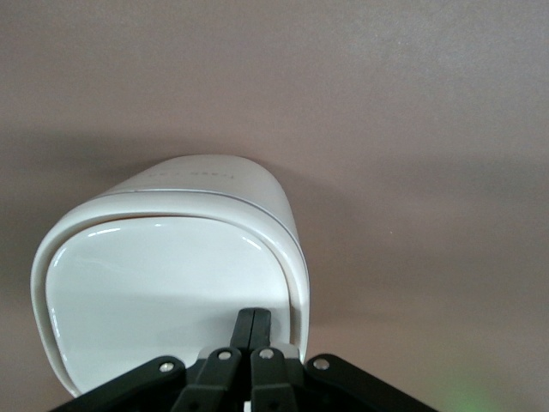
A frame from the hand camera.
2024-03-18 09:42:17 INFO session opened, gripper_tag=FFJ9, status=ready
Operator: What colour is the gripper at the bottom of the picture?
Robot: Mostly black
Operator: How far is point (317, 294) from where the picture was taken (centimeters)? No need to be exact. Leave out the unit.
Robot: 30
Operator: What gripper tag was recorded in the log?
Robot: FFJ9
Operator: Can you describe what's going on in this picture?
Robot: A glossy white container with a rounded, smooth end sits on a plain brownish surface. Black gripper parts with silver screws reach in from the bottom edge, and soft shadows fall across the surface.
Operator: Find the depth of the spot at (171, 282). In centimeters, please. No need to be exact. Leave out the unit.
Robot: 14
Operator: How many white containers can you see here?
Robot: There is one white container.
